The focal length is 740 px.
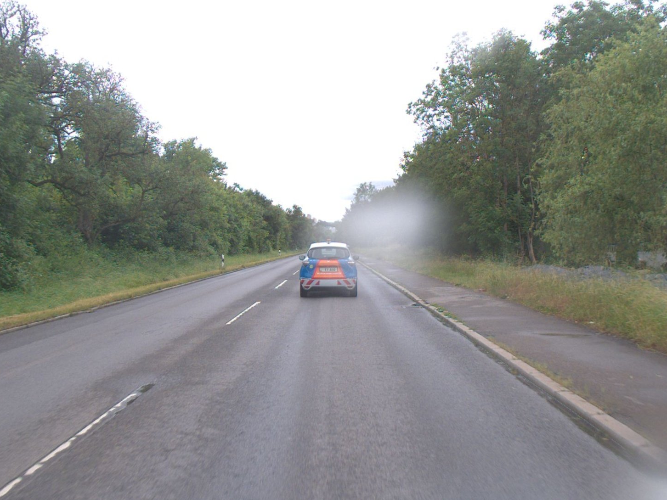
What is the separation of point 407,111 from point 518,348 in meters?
39.3

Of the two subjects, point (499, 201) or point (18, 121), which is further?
point (499, 201)

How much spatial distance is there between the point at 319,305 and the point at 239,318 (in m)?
3.71

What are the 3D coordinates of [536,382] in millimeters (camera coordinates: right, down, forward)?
(2252, 1399, 8235)

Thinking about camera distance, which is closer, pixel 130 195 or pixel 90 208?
pixel 90 208

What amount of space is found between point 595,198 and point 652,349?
7.26 m

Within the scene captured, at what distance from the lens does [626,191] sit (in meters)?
19.4

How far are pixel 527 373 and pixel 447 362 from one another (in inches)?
47.7

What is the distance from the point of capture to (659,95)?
57.8 feet

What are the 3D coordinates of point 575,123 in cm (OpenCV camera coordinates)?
(597, -297, 1826)

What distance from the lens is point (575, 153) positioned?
721 inches

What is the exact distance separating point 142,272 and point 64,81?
9.21m

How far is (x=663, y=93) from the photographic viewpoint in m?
18.2

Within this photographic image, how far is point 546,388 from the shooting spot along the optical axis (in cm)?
785

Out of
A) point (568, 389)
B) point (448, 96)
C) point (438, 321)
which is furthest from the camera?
point (448, 96)

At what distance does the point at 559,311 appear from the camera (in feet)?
47.6

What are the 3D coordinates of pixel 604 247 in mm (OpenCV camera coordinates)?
(6304, -55, 17282)

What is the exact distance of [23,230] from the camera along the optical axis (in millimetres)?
25443

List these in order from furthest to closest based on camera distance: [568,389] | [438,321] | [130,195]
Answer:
1. [130,195]
2. [438,321]
3. [568,389]

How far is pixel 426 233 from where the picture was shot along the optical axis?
200 feet

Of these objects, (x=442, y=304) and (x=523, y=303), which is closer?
(x=523, y=303)

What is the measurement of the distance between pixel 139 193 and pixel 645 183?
3554 centimetres

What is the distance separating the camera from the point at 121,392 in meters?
7.64
